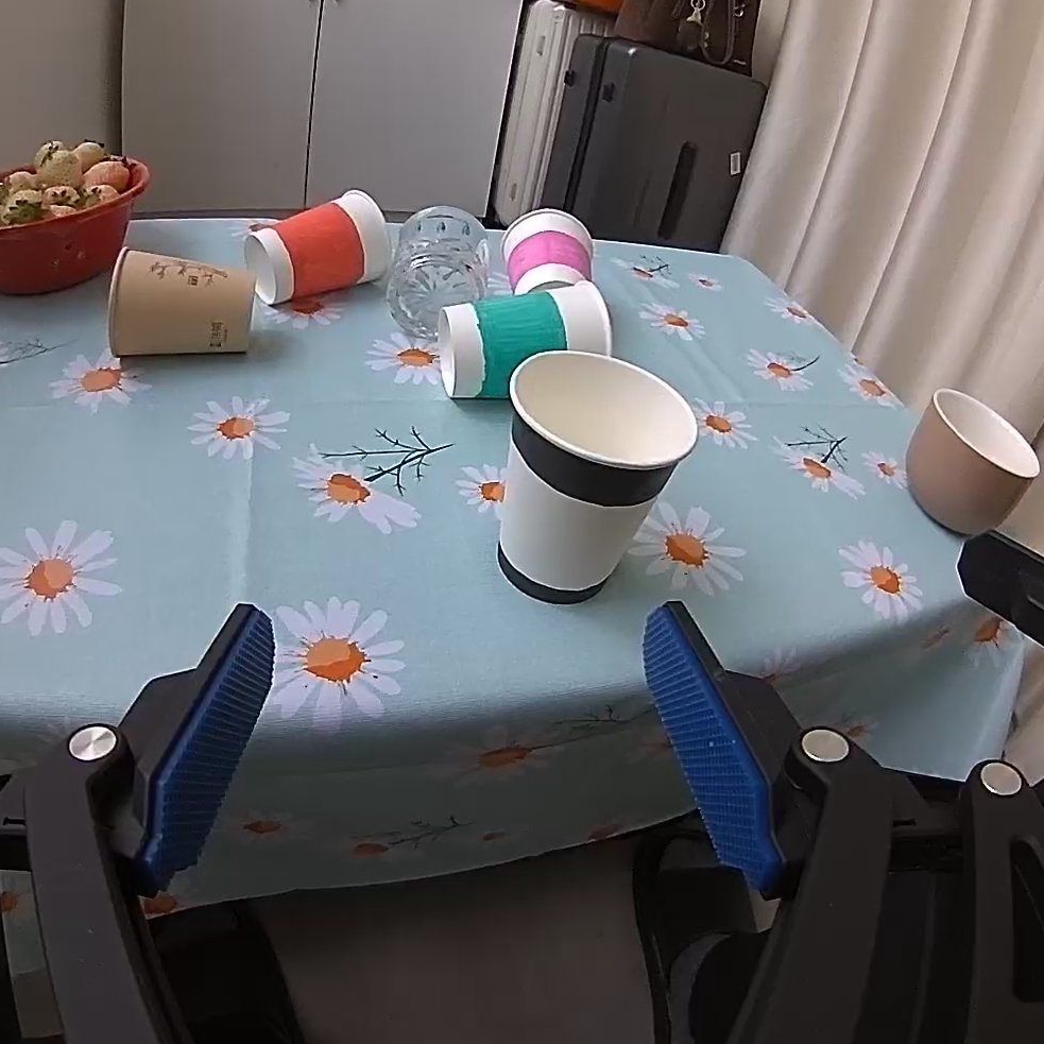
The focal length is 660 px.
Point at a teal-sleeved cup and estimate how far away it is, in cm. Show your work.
Pixel: (486, 339)
Edge pixels: (439, 358), (610, 328)
Apparent span = sqrt((610 - 439)**2 + (358 - 328)**2) = 174 px
Physical span ~ 10.0 cm
Depth = focal length * physical span / apparent span = 660 * 10.0 / 174 = 37.9 cm
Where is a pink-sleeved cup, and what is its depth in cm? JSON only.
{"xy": [545, 247], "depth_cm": 46.1}
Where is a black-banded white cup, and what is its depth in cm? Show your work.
Pixel: (604, 430)
Edge pixels: (591, 595), (606, 357)
Apparent span = sqrt((606 - 591)**2 + (595 - 357)**2) = 238 px
Physical span ~ 10.3 cm
Depth = focal length * physical span / apparent span = 660 * 10.3 / 238 = 28.6 cm
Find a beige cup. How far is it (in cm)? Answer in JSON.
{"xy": [970, 459], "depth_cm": 32.8}
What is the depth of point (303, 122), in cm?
150.0
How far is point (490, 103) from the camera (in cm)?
156.3
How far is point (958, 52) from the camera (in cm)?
70.3
